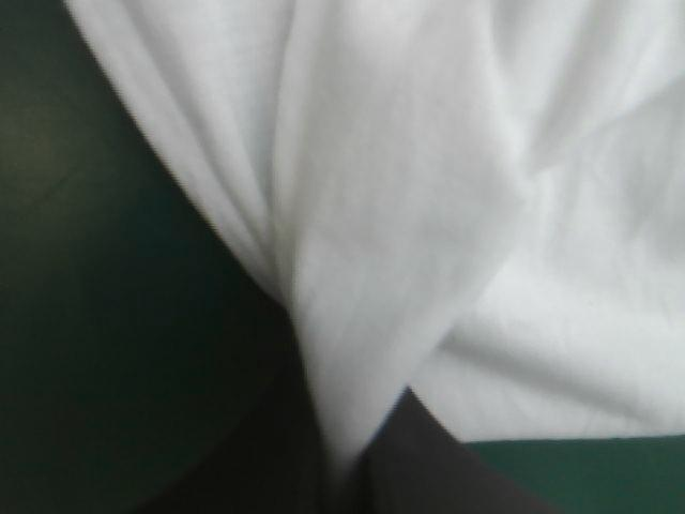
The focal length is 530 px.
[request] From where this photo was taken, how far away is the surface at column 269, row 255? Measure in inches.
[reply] 4.2 in.
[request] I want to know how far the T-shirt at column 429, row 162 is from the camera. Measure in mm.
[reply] 106 mm.
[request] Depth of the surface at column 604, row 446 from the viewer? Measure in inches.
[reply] 5.1 in.
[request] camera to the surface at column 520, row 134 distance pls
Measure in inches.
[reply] 4.4 in.
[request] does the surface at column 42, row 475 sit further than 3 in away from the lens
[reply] Yep.
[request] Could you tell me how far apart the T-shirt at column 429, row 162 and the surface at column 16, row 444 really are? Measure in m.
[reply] 0.109 m.
